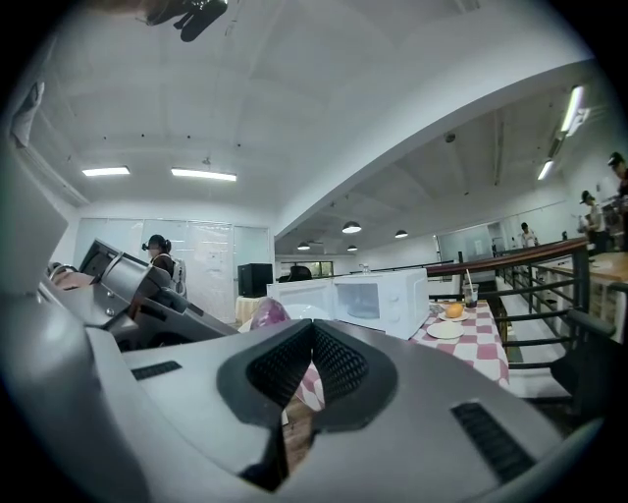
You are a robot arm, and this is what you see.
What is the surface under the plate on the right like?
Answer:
A pink-and-white checkered tablecloth
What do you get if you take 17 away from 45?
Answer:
Taking 17 away from 45 leaves 28.
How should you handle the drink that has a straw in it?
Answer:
Keep it upright and grip gently
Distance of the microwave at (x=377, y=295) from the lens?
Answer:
61 cm
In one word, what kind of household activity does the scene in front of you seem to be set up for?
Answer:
Cooking
